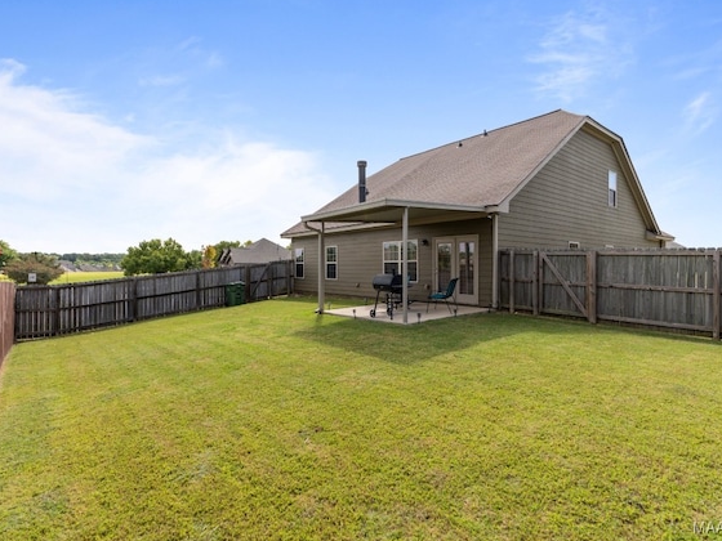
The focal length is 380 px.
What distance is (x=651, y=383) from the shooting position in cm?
440

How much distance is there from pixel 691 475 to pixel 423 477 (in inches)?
69.6

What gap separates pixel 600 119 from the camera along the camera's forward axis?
43.2 ft

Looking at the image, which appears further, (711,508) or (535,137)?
(535,137)

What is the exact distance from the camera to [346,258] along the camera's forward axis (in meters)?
15.5

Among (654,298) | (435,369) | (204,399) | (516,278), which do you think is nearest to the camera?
(204,399)

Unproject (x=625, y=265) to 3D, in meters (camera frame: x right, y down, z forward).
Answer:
(5.64, -0.10, 8.13)

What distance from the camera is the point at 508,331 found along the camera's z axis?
7478 millimetres

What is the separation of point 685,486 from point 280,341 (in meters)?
5.80

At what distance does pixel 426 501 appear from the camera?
236 cm

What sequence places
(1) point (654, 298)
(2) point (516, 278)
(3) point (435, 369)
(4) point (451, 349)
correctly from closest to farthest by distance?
(3) point (435, 369) < (4) point (451, 349) < (1) point (654, 298) < (2) point (516, 278)

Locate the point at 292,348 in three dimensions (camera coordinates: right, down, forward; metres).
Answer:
(-1.16, 1.31, 6.49)

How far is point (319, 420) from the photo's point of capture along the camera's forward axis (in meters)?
3.56

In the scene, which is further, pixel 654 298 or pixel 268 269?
pixel 268 269

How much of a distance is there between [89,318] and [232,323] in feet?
16.3

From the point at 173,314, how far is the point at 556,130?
1386 cm

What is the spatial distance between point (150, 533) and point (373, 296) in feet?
40.1

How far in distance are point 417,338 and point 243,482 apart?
4692 millimetres

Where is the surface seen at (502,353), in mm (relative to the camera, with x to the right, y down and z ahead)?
(2125, 1250, 5765)

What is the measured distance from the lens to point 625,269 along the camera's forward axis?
815 cm

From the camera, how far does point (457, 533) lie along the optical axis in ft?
6.82

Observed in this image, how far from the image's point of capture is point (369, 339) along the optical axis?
6974mm

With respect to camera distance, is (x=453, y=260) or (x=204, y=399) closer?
(x=204, y=399)
